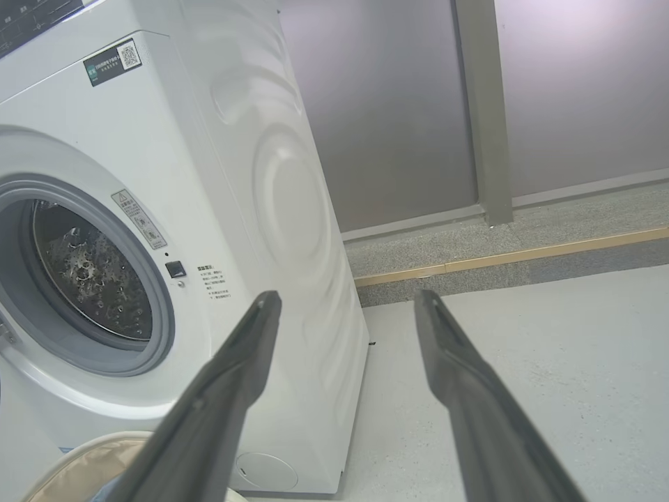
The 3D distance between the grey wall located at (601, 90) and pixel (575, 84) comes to 8.4 centimetres.
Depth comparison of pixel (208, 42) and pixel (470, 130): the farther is pixel (470, 130).
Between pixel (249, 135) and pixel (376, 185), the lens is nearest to pixel (249, 135).
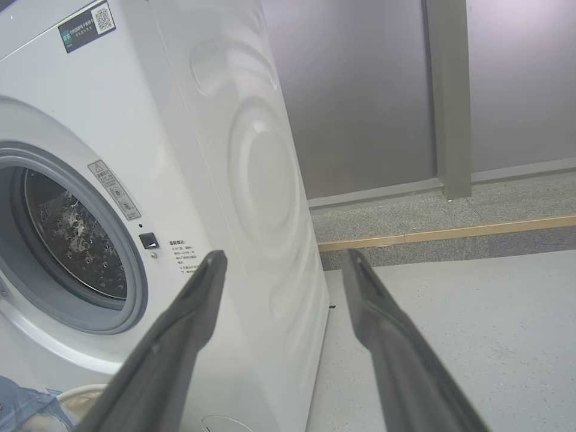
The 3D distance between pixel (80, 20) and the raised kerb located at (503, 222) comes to 105.8 centimetres.
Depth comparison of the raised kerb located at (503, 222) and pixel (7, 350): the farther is the raised kerb located at (503, 222).
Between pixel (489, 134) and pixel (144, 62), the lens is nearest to pixel (144, 62).
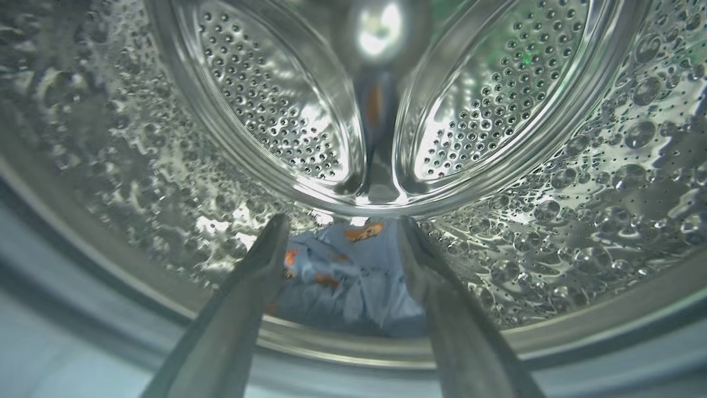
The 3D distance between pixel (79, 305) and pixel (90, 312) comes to 0.6 centimetres.
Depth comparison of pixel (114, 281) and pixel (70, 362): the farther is pixel (114, 281).
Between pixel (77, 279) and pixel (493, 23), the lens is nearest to pixel (77, 279).
